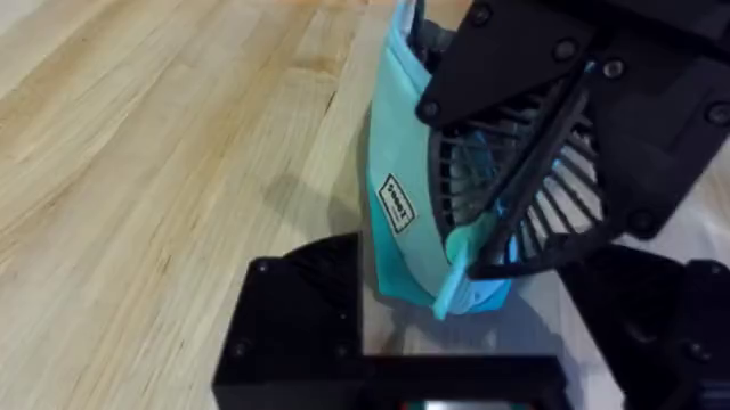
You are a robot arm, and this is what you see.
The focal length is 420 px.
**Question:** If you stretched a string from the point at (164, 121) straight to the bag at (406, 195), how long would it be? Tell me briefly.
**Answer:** ~7.9 inches

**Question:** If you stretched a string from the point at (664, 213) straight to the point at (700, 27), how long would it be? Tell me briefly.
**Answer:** ~2.0 inches

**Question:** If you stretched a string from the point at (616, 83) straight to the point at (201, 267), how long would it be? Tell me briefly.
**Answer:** ~8.8 inches

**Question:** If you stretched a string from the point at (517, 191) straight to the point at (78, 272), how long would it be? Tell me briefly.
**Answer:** ~9.4 inches

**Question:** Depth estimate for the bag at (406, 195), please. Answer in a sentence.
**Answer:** Its depth is about 8.7 inches.

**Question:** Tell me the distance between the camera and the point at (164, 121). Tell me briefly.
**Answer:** Estimated at 12.2 inches.

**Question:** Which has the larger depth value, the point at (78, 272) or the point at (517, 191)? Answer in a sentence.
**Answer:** It would be the point at (78, 272).

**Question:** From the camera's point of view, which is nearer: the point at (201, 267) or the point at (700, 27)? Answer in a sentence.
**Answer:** The point at (700, 27) sits closer.

